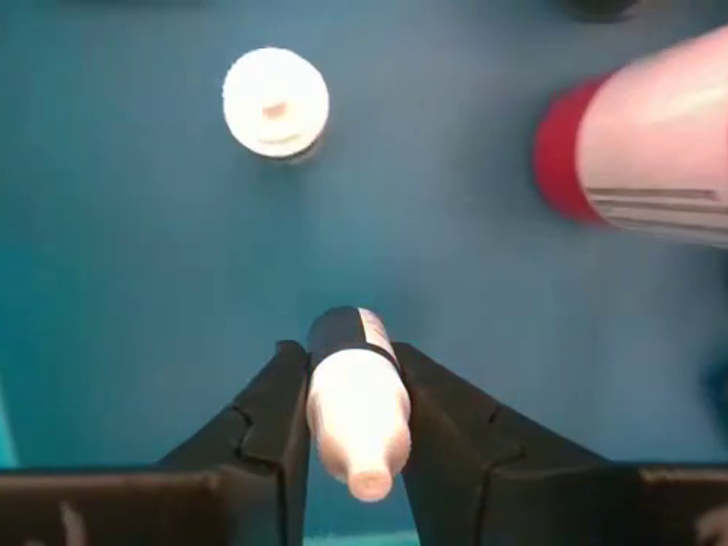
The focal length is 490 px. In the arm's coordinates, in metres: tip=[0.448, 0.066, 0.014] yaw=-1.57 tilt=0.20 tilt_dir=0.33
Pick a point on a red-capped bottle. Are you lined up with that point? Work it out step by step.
Red-capped bottle: at (662, 144)
Spot straight below the gripper: (347, 358)
Error right in the image ~ 0.046 m
Error up in the image ~ 0.044 m
Image right, in the arm's axes = (cos(yaw), sin(yaw)) = (cos(-1.57), sin(-1.57)) = (0.001, -1.000)
Image up, in the arm's axes = (-sin(yaw), cos(yaw)) = (1.000, 0.001)
Move = error right * image right + error up * image up = 0.046 * (0.001, -1.000) + 0.044 * (1.000, 0.001) = (0.044, -0.046) m
Goal = tip + move = (0.448, 0.066) + (0.044, -0.046) = (0.492, 0.020) m
Distance to move = sqrt(0.044**2 + (-0.046)**2) = 0.064 m
Lined up (within 0.02 m)? 0.064 >= 0.02, so no
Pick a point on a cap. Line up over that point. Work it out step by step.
Cap: at (348, 364)
Spot straight below the gripper: (347, 358)
Error right in the image ~ -0.001 m
Error up in the image ~ 0.007 m
Image right, in the arm's axes = (cos(yaw), sin(yaw)) = (cos(-1.57), sin(-1.57)) = (0.001, -1.000)
Image up, in the arm's axes = (-sin(yaw), cos(yaw)) = (1.000, 0.001)
Move = error right * image right + error up * image up = -0.001 * (0.001, -1.000) + 0.007 * (1.000, 0.001) = (0.007, 0.001) m
Goal = tip + move = (0.448, 0.066) + (0.007, 0.001) = (0.455, 0.067) m
Distance to move = sqrt(0.007**2 + 0.001**2) = 0.007 m
Lined up before moving (within 0.02 m)? 0.007 < 0.02, so yes
